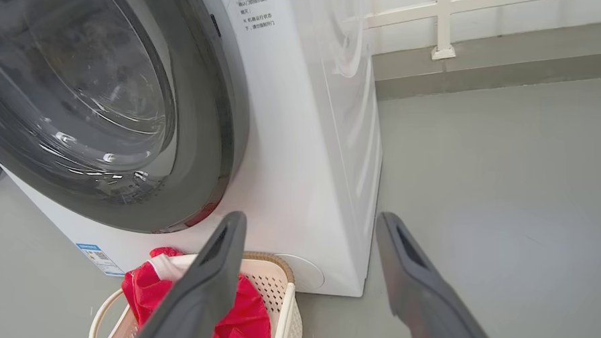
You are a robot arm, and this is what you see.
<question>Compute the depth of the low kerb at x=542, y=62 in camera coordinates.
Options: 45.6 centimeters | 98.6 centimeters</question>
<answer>98.6 centimeters</answer>
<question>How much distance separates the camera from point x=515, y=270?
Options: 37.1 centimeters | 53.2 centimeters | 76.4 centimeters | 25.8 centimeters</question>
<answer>53.2 centimeters</answer>
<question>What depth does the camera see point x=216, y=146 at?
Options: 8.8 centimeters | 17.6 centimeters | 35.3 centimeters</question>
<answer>35.3 centimeters</answer>
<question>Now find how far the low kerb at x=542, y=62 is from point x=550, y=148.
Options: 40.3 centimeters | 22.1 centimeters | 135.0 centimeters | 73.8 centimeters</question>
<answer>40.3 centimeters</answer>
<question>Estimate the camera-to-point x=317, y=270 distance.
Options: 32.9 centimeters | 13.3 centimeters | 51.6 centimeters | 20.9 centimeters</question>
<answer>51.6 centimeters</answer>
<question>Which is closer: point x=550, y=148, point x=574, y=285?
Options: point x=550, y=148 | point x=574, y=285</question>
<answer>point x=574, y=285</answer>
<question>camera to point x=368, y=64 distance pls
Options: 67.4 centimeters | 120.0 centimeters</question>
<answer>67.4 centimeters</answer>
